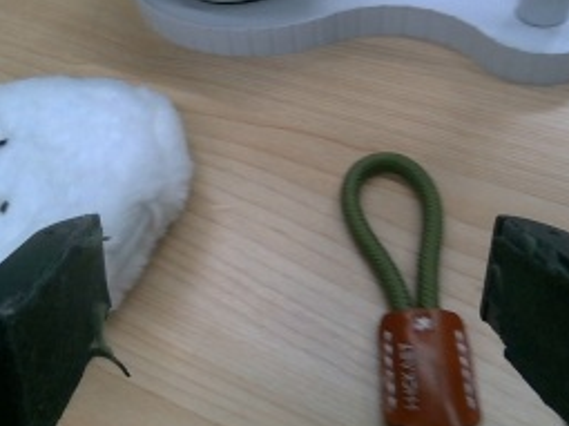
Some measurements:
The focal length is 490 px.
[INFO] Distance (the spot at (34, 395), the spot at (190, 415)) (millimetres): 88
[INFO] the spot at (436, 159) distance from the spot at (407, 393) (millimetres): 90
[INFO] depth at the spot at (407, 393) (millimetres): 135
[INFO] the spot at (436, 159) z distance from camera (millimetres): 187
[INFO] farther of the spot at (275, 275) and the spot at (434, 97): spot at (434, 97)
